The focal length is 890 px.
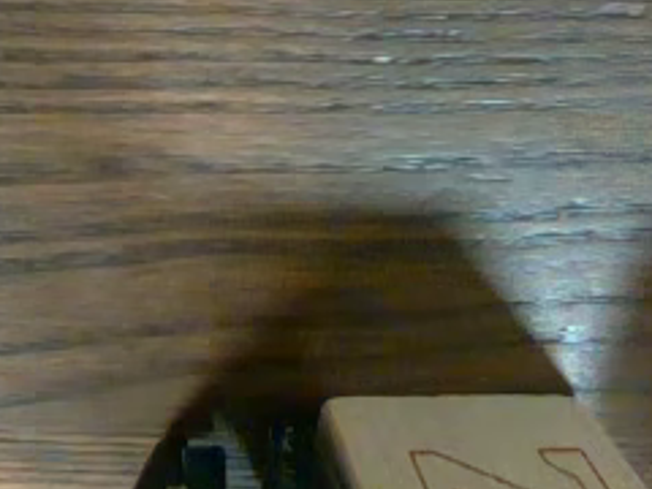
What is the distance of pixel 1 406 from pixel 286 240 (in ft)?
0.112

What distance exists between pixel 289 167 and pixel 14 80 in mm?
26

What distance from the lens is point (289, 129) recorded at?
8.1cm

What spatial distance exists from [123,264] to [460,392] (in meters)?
0.040

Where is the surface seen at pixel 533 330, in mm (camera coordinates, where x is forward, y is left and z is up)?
(99, -22, -9)

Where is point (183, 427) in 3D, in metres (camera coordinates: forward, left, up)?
(0.095, 0.015, -0.019)

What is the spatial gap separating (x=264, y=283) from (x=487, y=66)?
0.030 m

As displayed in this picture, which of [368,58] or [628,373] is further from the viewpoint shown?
[628,373]

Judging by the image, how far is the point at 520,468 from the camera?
9.1cm

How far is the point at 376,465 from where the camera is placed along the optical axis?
8.8 centimetres

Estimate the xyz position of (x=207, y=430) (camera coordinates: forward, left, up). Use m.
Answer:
(0.095, 0.013, -0.020)

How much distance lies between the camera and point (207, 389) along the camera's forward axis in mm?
93

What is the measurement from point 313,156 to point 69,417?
3.8 cm

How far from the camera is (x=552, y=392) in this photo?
0.104 metres

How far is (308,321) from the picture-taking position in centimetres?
9.2

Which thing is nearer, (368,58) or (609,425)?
(368,58)

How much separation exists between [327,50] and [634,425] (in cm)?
6.0

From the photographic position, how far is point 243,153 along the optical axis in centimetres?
8.1

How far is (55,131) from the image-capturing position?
7.6 centimetres

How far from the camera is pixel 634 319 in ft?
0.332
